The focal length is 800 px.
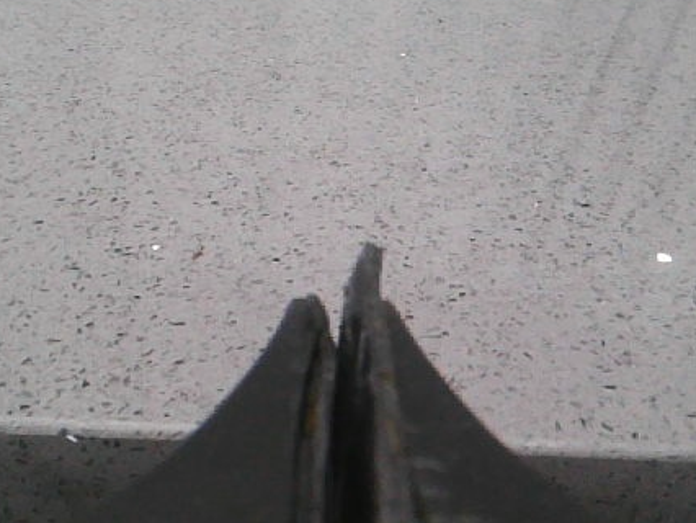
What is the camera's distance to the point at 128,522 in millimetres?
64

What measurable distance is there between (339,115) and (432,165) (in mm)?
54

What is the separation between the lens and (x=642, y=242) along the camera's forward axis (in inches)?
10.54

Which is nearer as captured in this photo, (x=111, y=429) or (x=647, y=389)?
(x=111, y=429)

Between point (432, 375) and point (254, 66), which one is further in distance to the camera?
point (254, 66)

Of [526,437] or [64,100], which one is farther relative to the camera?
[64,100]

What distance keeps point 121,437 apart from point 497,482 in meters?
0.135

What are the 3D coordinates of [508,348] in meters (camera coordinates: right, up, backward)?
(0.043, -0.023, -0.220)

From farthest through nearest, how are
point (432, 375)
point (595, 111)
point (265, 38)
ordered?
point (265, 38) > point (595, 111) > point (432, 375)

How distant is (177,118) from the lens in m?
0.318

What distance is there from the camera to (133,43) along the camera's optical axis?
379mm

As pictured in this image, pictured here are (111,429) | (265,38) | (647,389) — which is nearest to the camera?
(111,429)

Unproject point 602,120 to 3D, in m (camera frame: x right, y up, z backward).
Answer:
(0.111, 0.062, -0.346)

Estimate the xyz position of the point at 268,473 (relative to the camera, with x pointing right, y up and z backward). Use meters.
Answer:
(-0.007, -0.018, -0.072)

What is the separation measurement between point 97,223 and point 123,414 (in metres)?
0.082

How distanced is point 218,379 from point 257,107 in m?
0.159

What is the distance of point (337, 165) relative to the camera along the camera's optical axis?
0.295m

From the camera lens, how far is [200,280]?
0.768 ft

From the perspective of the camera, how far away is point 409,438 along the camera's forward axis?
7.9 centimetres

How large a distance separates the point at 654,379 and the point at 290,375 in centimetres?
15.0

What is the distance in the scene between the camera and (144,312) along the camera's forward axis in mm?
221

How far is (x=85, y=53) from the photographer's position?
14.41 inches

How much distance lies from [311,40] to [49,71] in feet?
0.420
